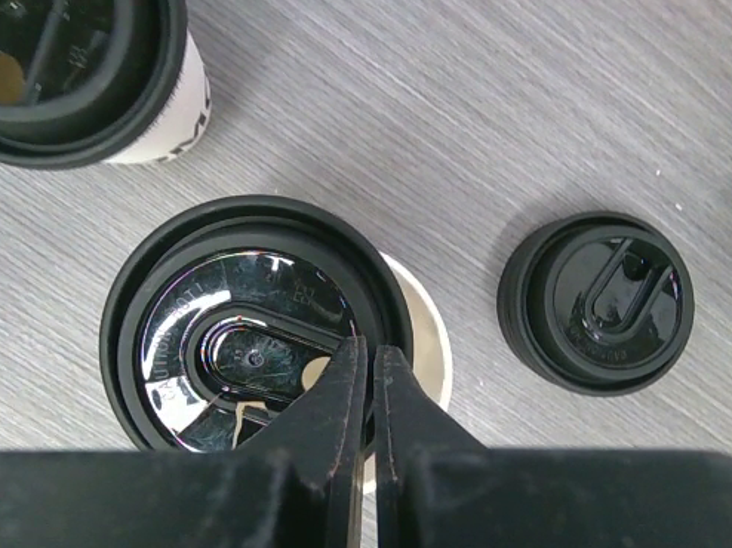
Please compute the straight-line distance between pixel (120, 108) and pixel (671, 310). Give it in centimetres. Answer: 24.1cm
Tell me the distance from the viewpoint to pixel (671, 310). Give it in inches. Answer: 10.3in
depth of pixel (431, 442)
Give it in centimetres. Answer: 8.3cm
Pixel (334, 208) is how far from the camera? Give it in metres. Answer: 0.295m
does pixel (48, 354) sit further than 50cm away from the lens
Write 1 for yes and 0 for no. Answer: 0
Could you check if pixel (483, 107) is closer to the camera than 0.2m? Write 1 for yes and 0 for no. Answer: 0
